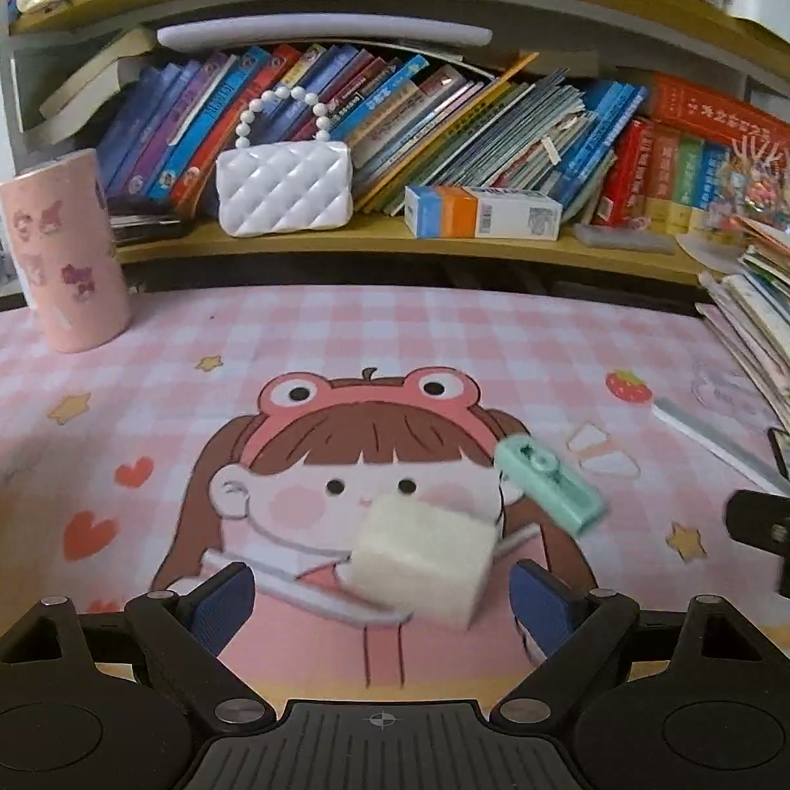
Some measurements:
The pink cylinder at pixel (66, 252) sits 0.301 meters from the camera.
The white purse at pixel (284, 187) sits 0.394 meters from the camera.
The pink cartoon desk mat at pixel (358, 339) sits 0.364 meters from the camera.
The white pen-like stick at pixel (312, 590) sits 0.212 meters from the camera.
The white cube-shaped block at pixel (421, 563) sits 0.184 meters from the camera.
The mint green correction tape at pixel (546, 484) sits 0.241 meters from the camera.
